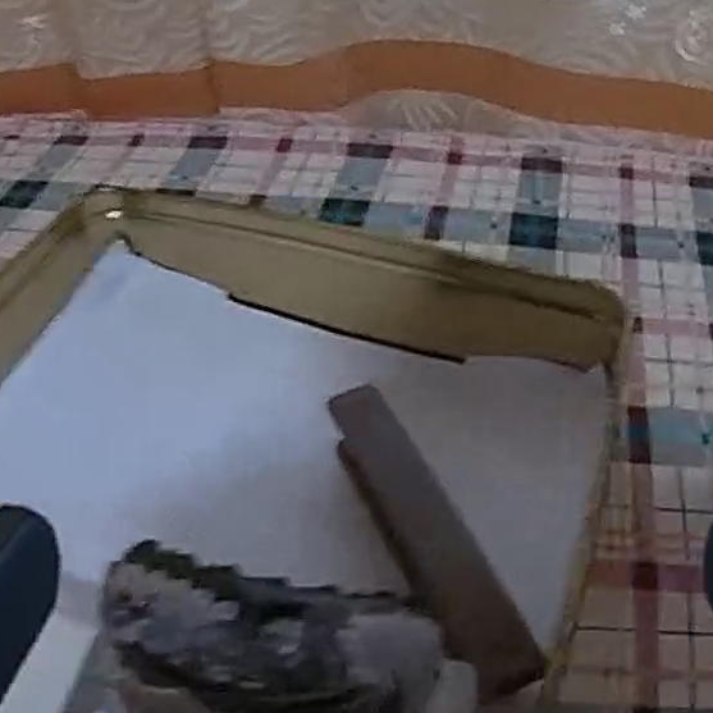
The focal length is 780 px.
* **the brown bar located at 439,554 real width:** 1.9 cm
